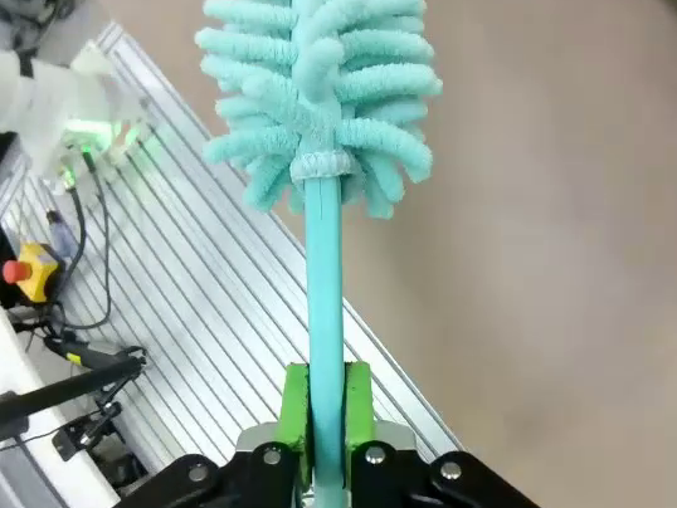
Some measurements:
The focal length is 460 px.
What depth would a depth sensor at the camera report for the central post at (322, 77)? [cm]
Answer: About 10.4 centimetres.
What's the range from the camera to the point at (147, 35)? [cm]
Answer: Approximately 46.8 centimetres.
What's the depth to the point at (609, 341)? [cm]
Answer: 35.1 centimetres.
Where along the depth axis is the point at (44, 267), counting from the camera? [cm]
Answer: Estimated at 65.4 centimetres.
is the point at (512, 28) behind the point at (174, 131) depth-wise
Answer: No.
